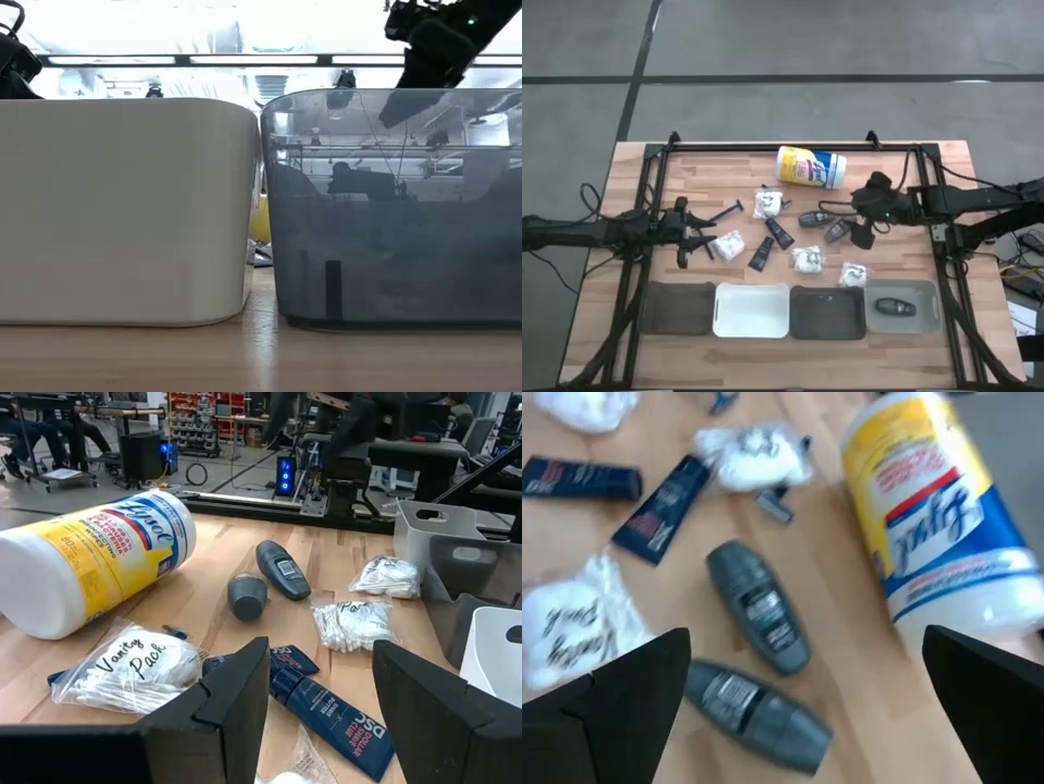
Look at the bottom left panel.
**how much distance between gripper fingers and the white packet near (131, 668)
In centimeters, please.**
Roughly 21.5 cm.

